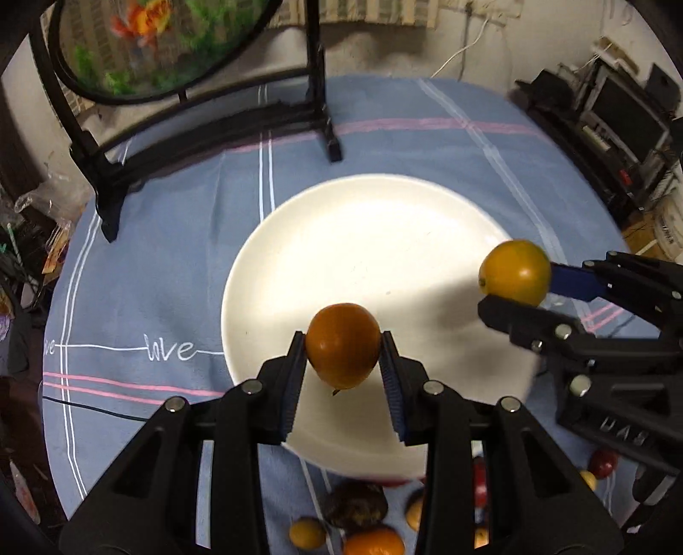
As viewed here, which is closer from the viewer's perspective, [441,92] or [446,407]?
[446,407]

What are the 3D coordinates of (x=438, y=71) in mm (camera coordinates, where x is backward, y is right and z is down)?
(-750, 376, -776)

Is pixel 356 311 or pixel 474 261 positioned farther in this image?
pixel 474 261

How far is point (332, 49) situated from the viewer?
2.217 feet

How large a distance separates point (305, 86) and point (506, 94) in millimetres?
1085

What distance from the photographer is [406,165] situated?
294mm

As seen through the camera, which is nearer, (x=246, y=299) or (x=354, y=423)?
(x=354, y=423)

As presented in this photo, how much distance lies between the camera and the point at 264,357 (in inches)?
7.19

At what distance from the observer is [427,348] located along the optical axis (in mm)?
192

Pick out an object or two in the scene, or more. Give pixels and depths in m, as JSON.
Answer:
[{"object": "blue-clothed desk", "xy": [170, 239], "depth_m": 0.248}]

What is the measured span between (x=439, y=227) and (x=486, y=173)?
0.434 feet

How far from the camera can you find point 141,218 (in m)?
0.270

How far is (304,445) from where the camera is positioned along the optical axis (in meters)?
0.138

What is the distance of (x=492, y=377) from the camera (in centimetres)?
17.1

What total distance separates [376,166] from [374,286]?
161 millimetres

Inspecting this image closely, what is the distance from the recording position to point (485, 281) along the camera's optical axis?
0.397 ft

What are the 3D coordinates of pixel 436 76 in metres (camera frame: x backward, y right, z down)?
(-0.777, 0.376, -0.769)

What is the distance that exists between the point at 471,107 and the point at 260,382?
1.652 ft
